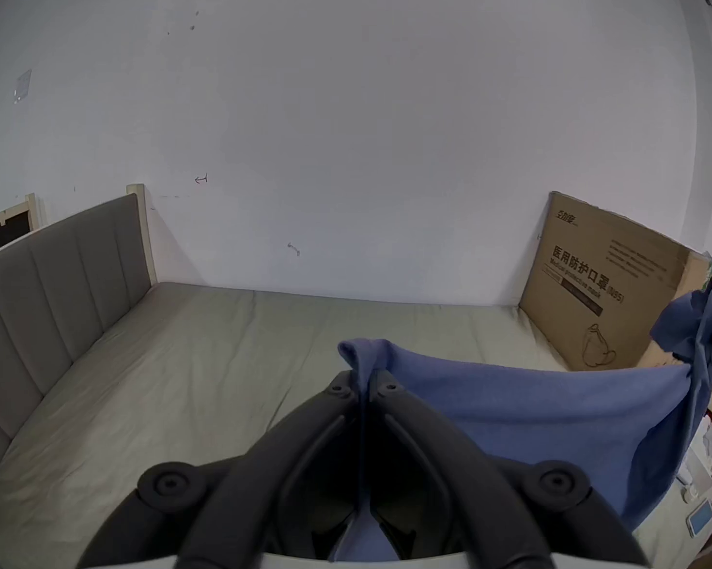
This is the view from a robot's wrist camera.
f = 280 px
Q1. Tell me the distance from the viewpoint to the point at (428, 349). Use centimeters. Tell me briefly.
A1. About 77.0 cm from the camera.

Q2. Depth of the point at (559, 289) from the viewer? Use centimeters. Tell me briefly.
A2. The camera is 81.4 cm from the point at (559, 289).

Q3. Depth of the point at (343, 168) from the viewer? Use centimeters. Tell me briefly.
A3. Looks like 79.5 cm.

